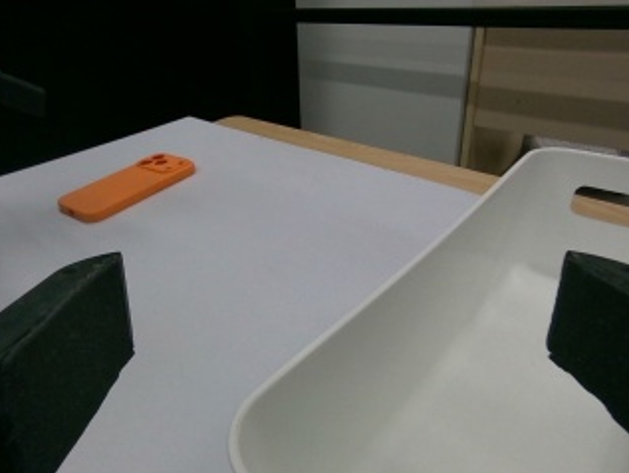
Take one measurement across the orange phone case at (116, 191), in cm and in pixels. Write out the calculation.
Actual size ≈ 15.4 cm
Edges: (68, 213), (188, 159)
Apparent size = sqrt((188 - 68)^2 + (213 - 159)^2) = 132 px
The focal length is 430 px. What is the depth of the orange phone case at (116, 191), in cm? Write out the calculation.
Distance = focal length * actual size / apparent size = 430 * 15.4 / 132 = 50.2 cm
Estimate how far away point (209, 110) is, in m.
1.43
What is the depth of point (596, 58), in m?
1.15
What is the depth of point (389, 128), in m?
1.66
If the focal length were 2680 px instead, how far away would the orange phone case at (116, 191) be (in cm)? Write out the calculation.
Distance = focal length * actual size / apparent size = 2680 * 15.4 / 132 = 312.7 cm
